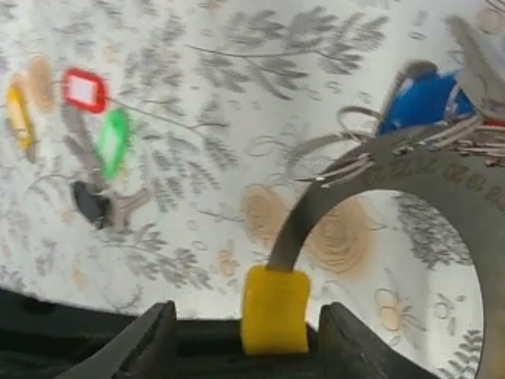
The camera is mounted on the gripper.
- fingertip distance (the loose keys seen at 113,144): 23.7 cm
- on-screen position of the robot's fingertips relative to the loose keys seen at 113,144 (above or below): below
